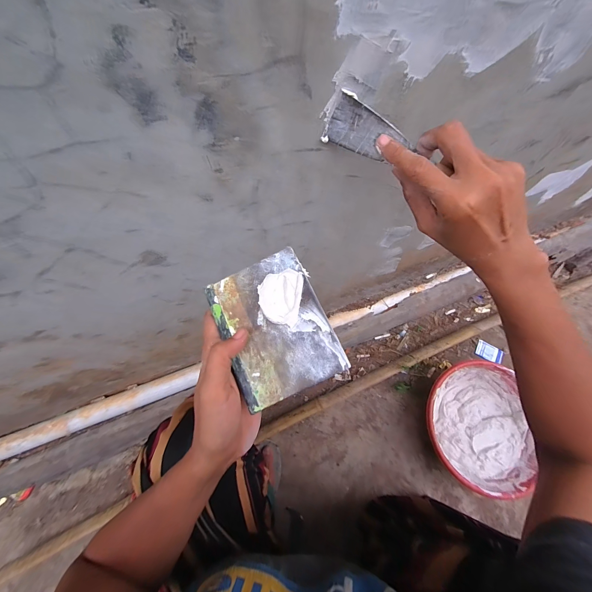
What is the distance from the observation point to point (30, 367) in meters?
0.409

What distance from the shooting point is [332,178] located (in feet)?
0.973

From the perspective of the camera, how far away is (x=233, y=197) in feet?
0.886

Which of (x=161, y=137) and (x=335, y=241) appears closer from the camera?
(x=161, y=137)

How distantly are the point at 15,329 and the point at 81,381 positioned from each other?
252 millimetres

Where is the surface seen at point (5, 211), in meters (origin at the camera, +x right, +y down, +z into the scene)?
(-0.209, -0.061, 0.200)

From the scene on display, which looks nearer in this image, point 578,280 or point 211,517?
point 211,517

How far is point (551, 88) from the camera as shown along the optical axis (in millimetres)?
296

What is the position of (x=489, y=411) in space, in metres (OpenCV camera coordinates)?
(0.451, 0.269, 0.648)

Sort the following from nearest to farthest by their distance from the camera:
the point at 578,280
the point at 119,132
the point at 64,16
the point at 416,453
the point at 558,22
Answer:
1. the point at 64,16
2. the point at 119,132
3. the point at 558,22
4. the point at 416,453
5. the point at 578,280

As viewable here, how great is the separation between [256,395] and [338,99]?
9.66 inches

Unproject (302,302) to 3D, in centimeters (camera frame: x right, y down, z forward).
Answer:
(0.5, 0.5, 24.0)

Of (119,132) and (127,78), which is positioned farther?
(119,132)

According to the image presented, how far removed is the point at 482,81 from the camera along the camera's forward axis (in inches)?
10.06

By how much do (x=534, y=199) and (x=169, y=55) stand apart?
26.66 inches

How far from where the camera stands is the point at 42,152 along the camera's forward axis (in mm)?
176

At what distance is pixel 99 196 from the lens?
0.217 metres

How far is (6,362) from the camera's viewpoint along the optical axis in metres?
0.376

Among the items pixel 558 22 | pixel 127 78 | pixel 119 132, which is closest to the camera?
pixel 127 78

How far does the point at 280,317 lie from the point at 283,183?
0.453 ft

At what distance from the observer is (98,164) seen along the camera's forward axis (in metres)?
0.196

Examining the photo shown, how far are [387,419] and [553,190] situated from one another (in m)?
0.594

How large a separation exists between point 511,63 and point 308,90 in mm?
200
